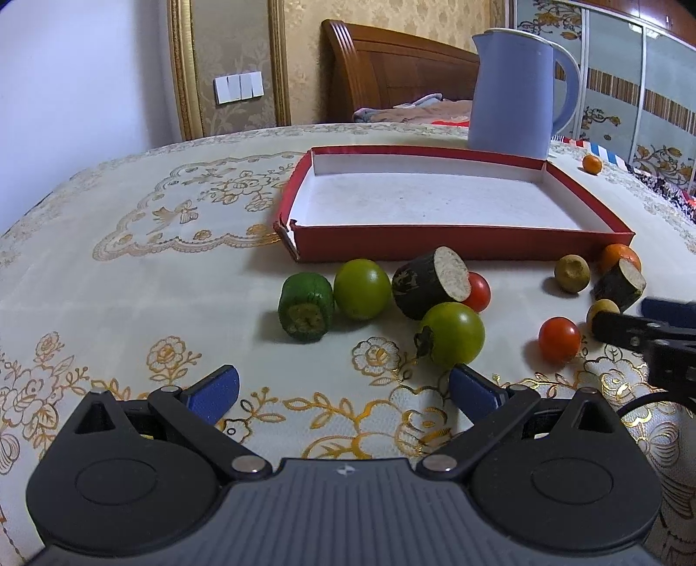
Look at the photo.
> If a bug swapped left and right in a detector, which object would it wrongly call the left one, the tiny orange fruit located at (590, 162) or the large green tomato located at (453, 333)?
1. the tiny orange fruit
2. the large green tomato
1
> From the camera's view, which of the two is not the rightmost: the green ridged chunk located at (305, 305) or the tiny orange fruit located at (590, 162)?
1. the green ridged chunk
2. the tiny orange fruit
1
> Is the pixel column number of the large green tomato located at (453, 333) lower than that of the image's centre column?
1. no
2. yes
1
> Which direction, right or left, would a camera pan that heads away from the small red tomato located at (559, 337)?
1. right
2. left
2
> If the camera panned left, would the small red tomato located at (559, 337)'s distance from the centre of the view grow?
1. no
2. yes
2
